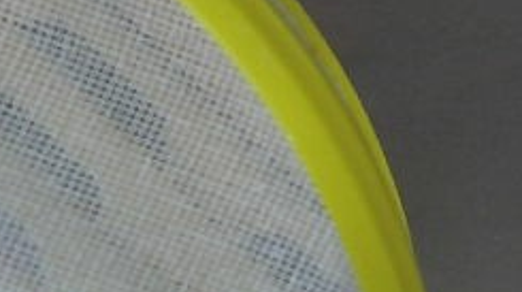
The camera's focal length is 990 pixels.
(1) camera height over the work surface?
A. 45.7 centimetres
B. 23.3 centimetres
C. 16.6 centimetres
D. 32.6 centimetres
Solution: D
